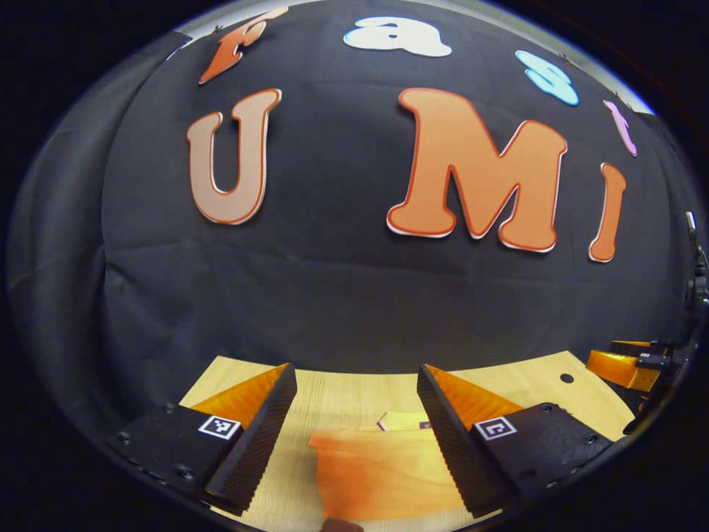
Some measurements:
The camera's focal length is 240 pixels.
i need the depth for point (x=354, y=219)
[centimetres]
Roughly 40.1 cm from the viewpoint.
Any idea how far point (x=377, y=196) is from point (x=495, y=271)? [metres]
Looks like 0.281 m.
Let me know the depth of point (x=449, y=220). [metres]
I'd estimate 0.380 m.
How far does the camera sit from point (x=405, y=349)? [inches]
It's 19.3 in away.
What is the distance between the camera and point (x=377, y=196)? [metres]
0.385 m, roughly.
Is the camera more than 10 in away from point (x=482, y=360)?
Yep
